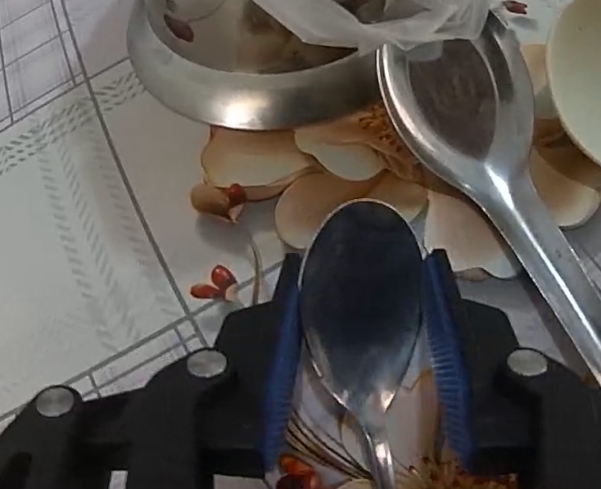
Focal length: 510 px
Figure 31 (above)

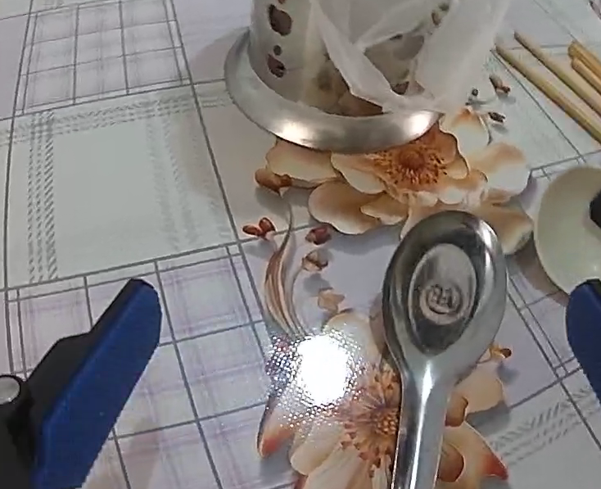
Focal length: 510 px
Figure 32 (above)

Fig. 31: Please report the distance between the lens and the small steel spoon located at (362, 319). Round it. 12 cm
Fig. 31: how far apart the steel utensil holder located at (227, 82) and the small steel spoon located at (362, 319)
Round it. 8 cm
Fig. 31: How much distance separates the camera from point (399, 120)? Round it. 13 cm
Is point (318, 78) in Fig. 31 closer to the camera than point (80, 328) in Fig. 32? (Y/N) Y
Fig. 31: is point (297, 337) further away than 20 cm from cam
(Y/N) N
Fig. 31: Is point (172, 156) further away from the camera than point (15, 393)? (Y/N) Y
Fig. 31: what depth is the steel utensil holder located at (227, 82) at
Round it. 15 cm
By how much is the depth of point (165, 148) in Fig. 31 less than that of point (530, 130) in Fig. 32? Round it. 10 cm
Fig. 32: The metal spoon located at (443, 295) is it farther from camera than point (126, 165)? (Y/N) N
